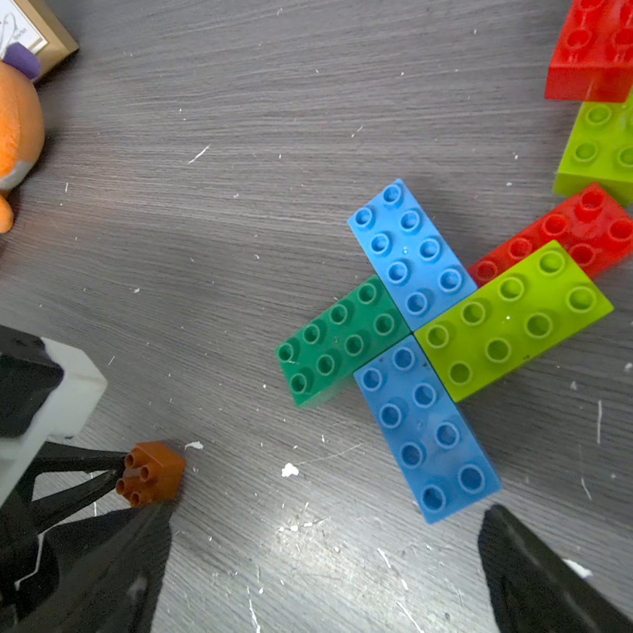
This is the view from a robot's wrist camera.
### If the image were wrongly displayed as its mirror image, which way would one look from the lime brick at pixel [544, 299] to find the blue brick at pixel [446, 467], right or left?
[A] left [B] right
[B] right

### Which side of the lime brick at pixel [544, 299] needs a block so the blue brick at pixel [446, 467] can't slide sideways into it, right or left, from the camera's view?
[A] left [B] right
[A] left

